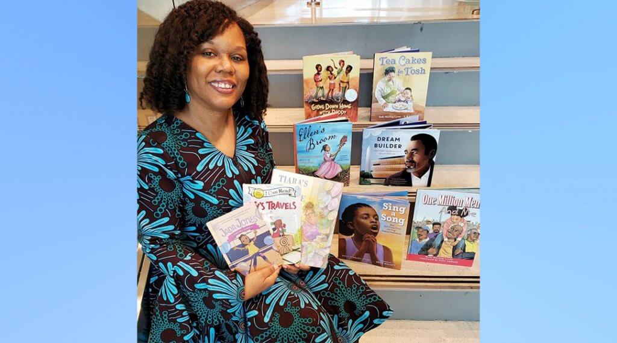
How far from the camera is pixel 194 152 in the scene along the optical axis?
148cm

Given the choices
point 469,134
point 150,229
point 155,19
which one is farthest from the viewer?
point 469,134

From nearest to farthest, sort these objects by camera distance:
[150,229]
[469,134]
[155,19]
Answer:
[150,229] → [155,19] → [469,134]

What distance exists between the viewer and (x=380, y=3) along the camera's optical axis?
4.25 metres

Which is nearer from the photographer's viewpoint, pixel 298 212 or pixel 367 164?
pixel 298 212

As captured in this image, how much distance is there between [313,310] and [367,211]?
22.7 inches

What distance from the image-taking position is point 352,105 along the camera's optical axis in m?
2.33

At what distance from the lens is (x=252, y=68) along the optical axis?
1.68 meters

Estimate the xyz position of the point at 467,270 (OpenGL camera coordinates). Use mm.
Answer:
(576, -359, -2004)

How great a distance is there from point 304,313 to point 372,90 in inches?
47.2

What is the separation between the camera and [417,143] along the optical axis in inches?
81.7

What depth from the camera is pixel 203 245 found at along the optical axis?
154 cm

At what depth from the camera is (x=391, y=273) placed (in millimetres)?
1979

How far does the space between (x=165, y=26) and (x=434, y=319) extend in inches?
57.1

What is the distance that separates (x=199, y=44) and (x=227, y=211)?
0.45 m

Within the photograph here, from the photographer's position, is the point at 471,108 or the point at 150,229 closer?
the point at 150,229

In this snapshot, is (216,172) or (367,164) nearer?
(216,172)

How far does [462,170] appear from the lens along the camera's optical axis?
2.40m

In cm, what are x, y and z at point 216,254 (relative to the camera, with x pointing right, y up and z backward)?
(-26, -23, -155)

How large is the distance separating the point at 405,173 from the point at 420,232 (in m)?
0.25

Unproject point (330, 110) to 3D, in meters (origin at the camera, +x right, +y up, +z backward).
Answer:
(0.09, 0.26, -2.34)

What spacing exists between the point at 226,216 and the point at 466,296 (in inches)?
42.7

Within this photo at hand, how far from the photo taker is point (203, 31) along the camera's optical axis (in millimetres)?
1446
